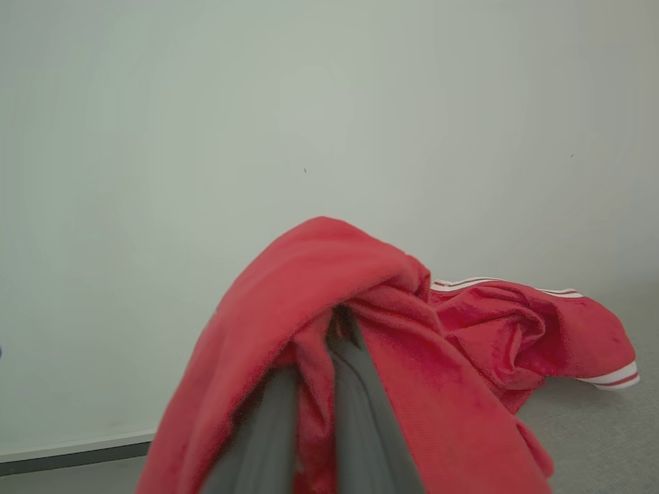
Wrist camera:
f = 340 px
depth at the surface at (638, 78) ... 0.662 meters.
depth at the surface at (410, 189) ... 0.676 meters.
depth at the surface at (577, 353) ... 0.266 meters.
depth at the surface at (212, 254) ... 0.667 meters.
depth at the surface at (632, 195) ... 0.720 meters.
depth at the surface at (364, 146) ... 0.648 meters.
